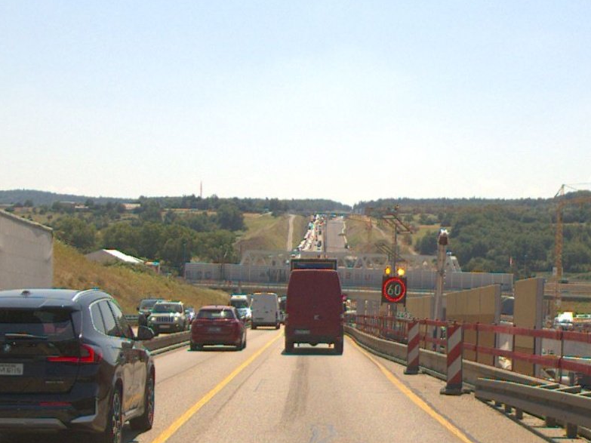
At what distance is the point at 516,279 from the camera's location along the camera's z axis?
48.2 meters

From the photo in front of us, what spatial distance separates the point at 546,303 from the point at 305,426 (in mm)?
29677

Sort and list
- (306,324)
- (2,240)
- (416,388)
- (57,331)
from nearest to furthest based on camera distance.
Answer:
(57,331) < (416,388) < (2,240) < (306,324)

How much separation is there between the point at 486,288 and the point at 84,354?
155ft

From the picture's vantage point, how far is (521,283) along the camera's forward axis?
155 ft

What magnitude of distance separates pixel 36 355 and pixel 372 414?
734cm

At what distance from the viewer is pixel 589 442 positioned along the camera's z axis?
1380 centimetres

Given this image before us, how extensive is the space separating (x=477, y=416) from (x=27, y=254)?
80.6 ft

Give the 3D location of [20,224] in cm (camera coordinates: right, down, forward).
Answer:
(-849, 11, 3803)

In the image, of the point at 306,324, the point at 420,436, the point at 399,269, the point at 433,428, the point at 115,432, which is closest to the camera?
the point at 115,432

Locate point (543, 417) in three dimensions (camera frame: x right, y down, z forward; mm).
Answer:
(3482, 2626, 16934)

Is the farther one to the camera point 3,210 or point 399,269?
point 399,269

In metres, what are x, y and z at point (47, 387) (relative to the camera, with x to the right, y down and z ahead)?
(-2.21, 1.41, 10.86)

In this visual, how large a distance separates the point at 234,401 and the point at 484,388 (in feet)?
14.4

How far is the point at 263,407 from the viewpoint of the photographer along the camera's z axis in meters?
18.1

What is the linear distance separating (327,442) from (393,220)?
2151 inches

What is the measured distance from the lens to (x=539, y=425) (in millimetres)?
15801

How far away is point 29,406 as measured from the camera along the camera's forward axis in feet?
34.7

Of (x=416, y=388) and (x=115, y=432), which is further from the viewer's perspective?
(x=416, y=388)

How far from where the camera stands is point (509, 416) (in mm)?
16981

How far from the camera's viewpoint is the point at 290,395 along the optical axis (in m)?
20.5

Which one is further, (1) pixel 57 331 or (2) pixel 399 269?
(2) pixel 399 269

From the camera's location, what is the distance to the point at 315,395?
20496 mm
